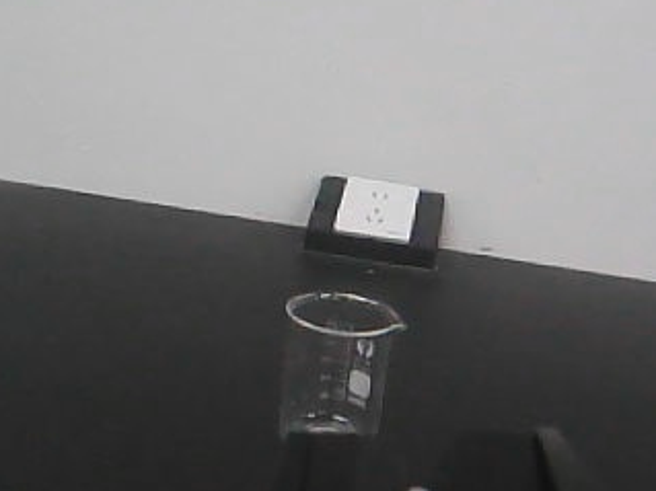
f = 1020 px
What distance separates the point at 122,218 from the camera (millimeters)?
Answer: Somewhere near 1177 millimeters.
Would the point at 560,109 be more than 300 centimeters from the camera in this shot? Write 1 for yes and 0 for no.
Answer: 0
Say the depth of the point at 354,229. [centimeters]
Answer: The point at 354,229 sits about 113.5 centimeters away.
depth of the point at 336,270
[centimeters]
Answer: 108.7 centimeters.
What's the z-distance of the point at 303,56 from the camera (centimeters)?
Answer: 117.0 centimeters, roughly.
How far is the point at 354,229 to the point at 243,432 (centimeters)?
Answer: Straight line: 44.4 centimeters.
